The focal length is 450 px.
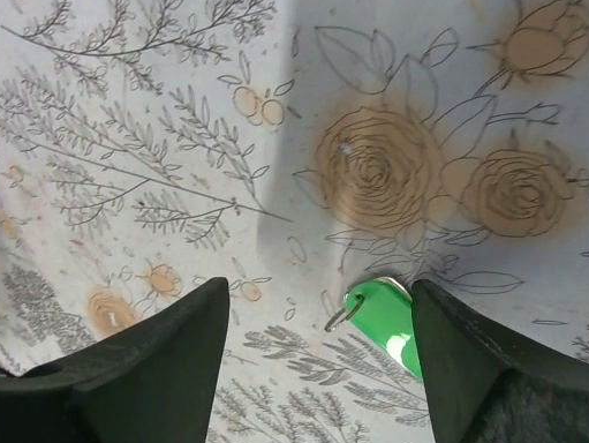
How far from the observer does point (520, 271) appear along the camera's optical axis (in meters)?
0.130

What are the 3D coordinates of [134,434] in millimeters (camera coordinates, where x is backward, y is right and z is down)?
(-78, -28, 37)

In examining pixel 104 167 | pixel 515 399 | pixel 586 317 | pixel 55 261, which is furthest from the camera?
pixel 55 261

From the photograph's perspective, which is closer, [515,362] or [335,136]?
[515,362]

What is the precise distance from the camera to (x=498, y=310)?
13.8cm

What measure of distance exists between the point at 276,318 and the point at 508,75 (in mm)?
123

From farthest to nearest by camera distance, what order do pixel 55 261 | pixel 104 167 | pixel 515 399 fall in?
pixel 55 261 > pixel 104 167 > pixel 515 399

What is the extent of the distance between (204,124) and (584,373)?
13.2cm

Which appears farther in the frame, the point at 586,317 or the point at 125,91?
the point at 125,91

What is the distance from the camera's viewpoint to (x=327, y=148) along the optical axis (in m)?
0.141

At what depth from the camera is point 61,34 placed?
0.562 feet

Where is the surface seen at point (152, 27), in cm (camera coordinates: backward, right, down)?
(-15.2, -4.6, -6.4)

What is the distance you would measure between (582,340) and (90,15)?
19.4 centimetres

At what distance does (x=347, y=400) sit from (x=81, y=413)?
144 mm

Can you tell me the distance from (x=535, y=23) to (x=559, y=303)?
3.09 inches

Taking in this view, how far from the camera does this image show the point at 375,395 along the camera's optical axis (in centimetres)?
17.8

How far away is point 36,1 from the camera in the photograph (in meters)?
0.170

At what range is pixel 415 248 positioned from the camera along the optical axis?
0.467 feet

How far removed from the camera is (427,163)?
129 millimetres

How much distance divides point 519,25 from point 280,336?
139mm

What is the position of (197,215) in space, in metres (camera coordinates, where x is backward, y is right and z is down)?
(-0.180, -0.038, -0.002)

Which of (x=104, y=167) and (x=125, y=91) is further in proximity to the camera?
(x=104, y=167)

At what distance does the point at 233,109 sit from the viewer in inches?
5.96
